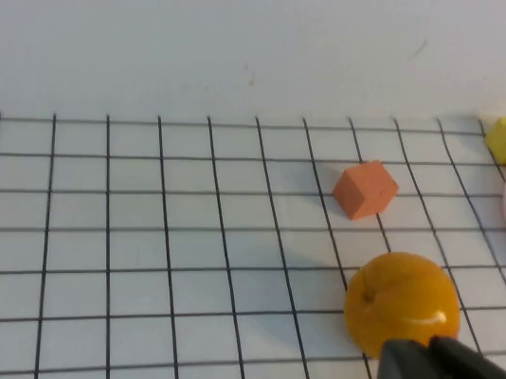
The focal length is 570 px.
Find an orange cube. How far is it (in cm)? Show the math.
Position in the image: (364, 188)
Edges: (340, 206), (389, 172)
Span in the image = √((389 − 340)² + (206 − 172)²) = 60 px
Actual span ≈ 5.4 cm
Distance from the camera = focal length × actual span / span in the image = 570 × 5.4 / 60 = 51.3 cm
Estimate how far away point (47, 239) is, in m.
0.493
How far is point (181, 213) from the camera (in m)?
0.528
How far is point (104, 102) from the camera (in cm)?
55.9
